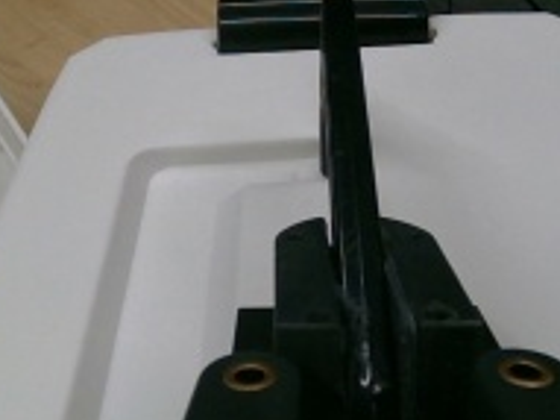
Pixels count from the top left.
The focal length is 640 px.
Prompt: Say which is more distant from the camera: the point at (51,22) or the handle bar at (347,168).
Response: The point at (51,22).

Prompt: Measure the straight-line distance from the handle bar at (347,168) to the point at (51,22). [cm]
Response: 47.3 cm.

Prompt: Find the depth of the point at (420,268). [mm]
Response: 88 mm.

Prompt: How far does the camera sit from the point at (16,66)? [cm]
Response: 48.6 cm.

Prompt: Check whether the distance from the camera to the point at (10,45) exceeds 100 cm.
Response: No.

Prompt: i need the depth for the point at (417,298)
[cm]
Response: 8.0 cm.

